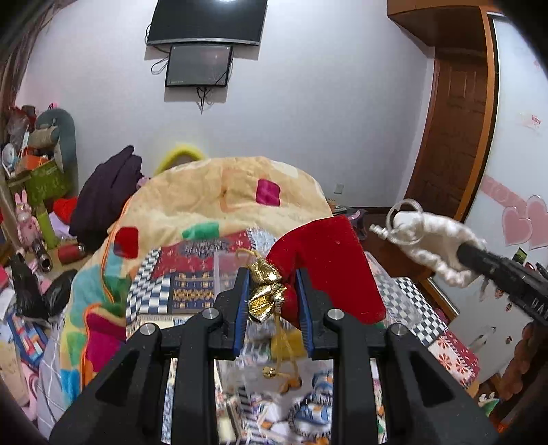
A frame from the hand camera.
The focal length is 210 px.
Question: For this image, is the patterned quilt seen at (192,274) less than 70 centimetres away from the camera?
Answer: yes

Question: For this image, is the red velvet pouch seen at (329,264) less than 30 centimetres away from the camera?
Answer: yes

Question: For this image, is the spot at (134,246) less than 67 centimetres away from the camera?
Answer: yes

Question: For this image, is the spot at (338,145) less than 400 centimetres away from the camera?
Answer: yes

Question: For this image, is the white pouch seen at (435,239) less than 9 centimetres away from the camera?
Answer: no

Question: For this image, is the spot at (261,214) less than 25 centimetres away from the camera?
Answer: no

